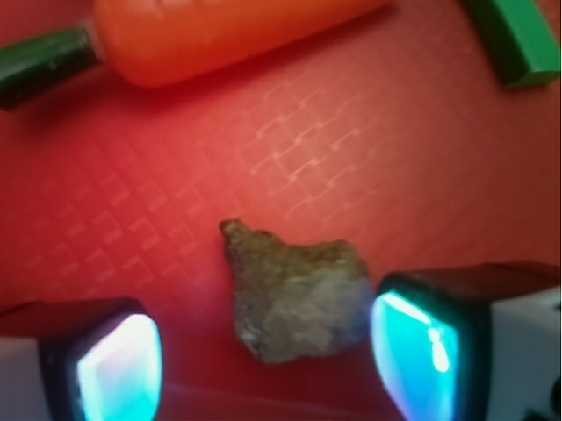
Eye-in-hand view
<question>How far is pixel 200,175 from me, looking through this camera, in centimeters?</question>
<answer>8.7 cm</answer>
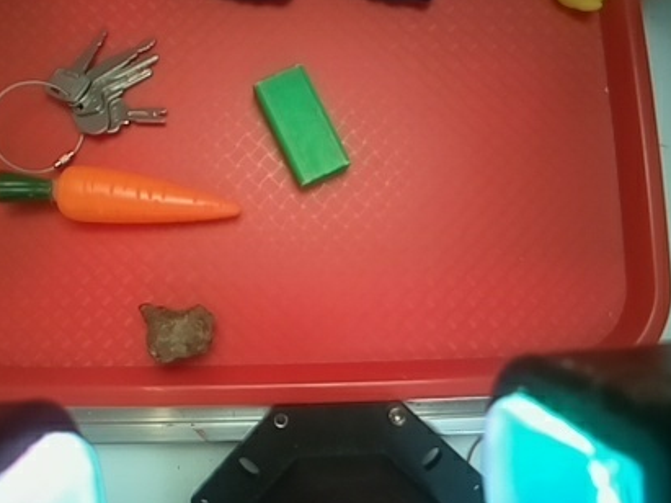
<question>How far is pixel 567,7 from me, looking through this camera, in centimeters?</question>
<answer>31.9 cm</answer>
